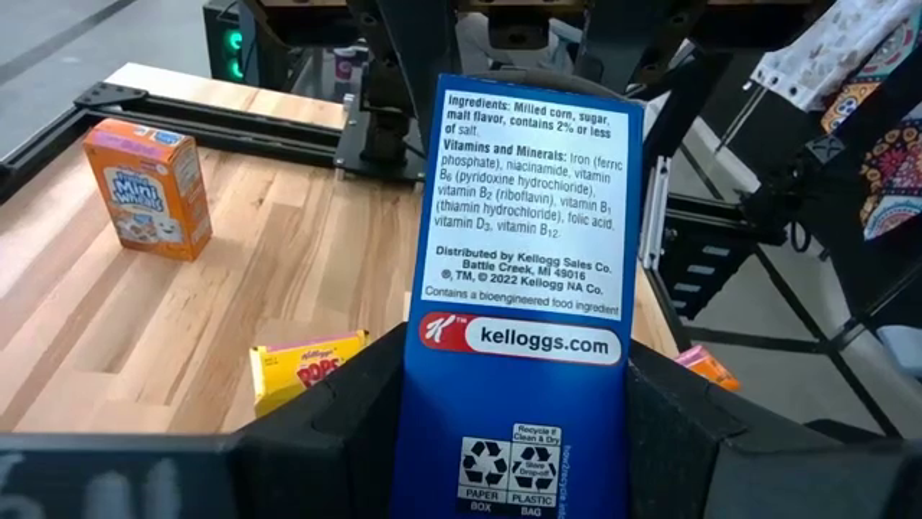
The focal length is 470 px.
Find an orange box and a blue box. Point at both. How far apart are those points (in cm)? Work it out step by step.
Orange box: pixel (141, 157), depth ~ 38.5 cm
Blue box: pixel (510, 434), depth ~ 8.3 cm
Difference in the image plane ~ 30.1 cm
Depth difference = 38.5 - 8.3 = 30.2 cm
Distance = sqrt(difference in the image plane**2 + depth difference**2) = sqrt(30.1**2 + 30.2**2) = 42.6 cm
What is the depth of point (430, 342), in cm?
8.5
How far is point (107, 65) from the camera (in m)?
2.290
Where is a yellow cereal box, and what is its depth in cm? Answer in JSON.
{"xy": [293, 366], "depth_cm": 27.1}
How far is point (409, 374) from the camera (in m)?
0.085
